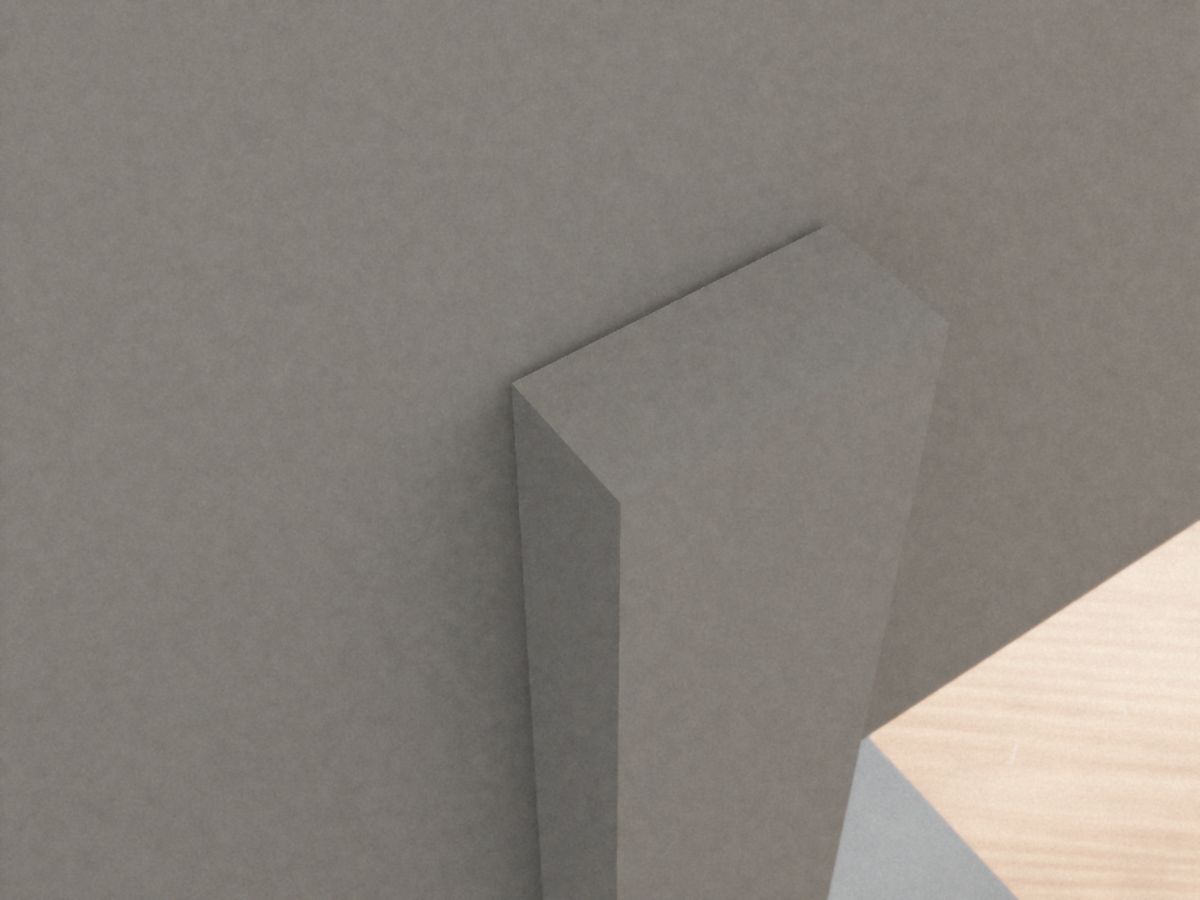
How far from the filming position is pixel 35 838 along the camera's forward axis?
9.23 inches

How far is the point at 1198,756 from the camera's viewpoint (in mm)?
513

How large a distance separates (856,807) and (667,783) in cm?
22.5

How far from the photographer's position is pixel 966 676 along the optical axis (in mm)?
531

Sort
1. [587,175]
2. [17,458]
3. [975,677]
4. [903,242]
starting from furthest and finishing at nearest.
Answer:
[975,677], [903,242], [587,175], [17,458]

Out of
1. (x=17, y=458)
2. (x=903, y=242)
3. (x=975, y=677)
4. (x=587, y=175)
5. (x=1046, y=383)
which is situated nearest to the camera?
(x=17, y=458)

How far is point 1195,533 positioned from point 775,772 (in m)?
0.312

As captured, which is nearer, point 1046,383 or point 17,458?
point 17,458

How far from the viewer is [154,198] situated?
177 mm

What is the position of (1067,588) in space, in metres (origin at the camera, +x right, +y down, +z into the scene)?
(0.111, 0.033, 0.411)

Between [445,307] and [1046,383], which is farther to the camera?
[1046,383]

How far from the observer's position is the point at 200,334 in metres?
0.193

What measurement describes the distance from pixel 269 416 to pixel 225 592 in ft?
0.096

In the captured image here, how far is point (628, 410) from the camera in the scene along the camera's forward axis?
0.226 m

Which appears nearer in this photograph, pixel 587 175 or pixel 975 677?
pixel 587 175

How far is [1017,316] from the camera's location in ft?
1.005

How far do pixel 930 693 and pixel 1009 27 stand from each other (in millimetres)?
194

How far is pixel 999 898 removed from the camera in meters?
0.473

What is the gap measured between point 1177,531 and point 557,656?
224mm

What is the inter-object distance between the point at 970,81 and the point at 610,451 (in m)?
0.080

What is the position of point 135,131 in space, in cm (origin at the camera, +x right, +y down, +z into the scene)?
(-4.6, -3.1, 17.0)

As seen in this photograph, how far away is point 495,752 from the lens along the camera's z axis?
0.970 ft

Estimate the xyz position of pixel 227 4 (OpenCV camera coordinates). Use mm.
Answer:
(-36, -43, 167)
